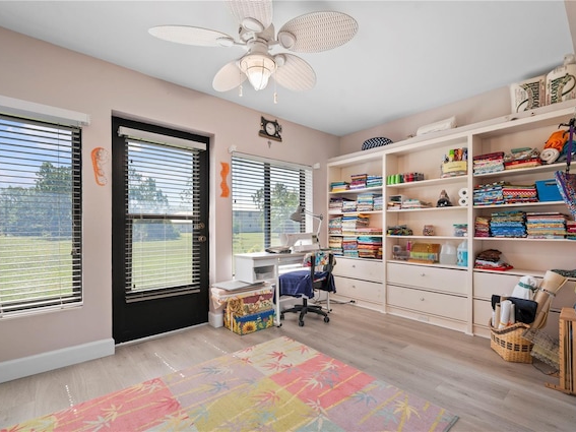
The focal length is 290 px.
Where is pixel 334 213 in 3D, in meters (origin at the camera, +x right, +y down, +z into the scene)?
(0.75, -0.03, 4.53)

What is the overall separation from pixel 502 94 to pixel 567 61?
2.03ft

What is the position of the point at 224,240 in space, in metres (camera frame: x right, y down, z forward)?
(-0.75, 0.29, 3.42)

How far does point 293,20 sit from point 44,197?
2407 mm

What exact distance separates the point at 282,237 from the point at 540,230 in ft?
8.61

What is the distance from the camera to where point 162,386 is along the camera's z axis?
207cm

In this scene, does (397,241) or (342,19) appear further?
(397,241)

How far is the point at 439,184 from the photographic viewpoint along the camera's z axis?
3.62 m

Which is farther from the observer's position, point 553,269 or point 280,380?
point 553,269

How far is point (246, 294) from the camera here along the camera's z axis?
3.20 metres

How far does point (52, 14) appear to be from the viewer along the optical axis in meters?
2.08

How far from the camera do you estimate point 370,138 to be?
4322 mm

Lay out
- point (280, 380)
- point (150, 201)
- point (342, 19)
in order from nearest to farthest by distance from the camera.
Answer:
1. point (342, 19)
2. point (280, 380)
3. point (150, 201)

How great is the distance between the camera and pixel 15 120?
2350 millimetres

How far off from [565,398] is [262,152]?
359 centimetres

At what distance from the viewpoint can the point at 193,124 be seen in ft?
10.5

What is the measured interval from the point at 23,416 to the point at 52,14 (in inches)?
105

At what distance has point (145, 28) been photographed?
2221mm

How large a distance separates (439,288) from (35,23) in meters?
4.38

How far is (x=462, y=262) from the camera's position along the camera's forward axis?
124 inches

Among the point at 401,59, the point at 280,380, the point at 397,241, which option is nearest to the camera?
the point at 280,380

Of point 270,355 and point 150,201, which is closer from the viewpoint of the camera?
point 270,355

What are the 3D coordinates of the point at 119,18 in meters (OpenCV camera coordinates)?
(-1.21, -1.42, 2.10)
